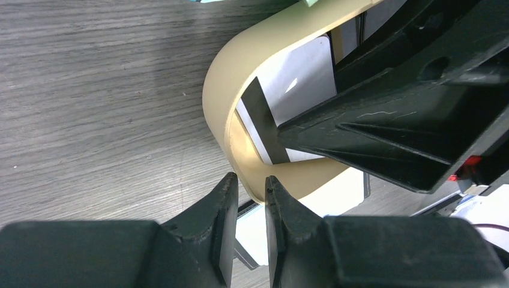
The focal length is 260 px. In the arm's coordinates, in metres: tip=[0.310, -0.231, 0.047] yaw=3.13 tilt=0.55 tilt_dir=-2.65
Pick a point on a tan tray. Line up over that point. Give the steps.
Tan tray: pixel (301, 22)
Where the gripper would land: (250, 176)
Offset right in the image ≈ 0.023 m
Offset up in the image ≈ 0.080 m
Image right, in the arm's axes = (cos(yaw), sin(yaw)) = (cos(3.13), sin(3.13)) = (-1.000, 0.012)
Image up, in the arm's axes = (-sin(yaw), cos(yaw)) = (-0.012, -1.000)
Move = offset right * image right + offset up * image up = 0.023 * (-1.000, 0.012) + 0.080 * (-0.012, -1.000) = (-0.024, -0.080) m
Goal = tip + move = (0.310, -0.231) + (-0.024, -0.080) = (0.286, -0.311) m
Length of the move = sqrt((-0.024)^2 + (-0.080)^2) = 0.084 m
Lined up to begin with (within 0.02 m)? 0.084 >= 0.02, so no
